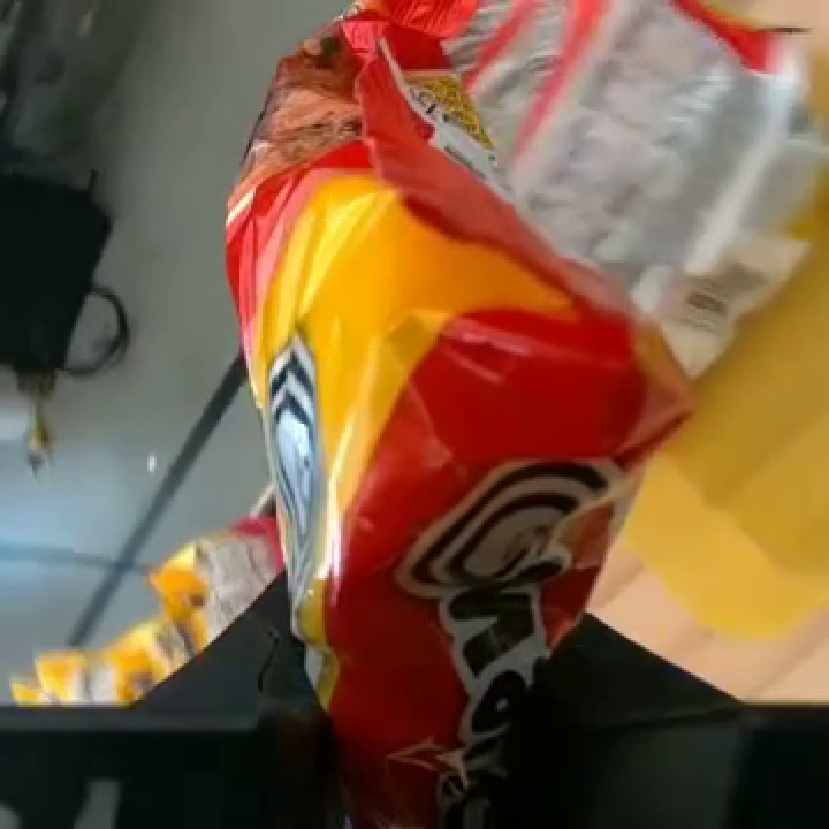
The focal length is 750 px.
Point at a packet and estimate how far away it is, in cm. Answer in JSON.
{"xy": [473, 394], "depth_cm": 5.3}
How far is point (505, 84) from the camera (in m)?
0.210
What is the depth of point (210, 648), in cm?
6.7
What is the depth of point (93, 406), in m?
2.358
